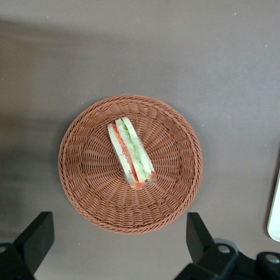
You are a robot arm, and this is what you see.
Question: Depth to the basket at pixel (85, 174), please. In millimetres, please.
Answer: Roughly 509 millimetres from the viewpoint.

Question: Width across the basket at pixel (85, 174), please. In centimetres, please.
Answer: Approximately 29.2 centimetres.

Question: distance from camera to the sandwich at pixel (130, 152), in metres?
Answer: Around 0.426 metres.

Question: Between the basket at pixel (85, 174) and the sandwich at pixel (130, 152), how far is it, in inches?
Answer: About 5.6 inches, straight-line.

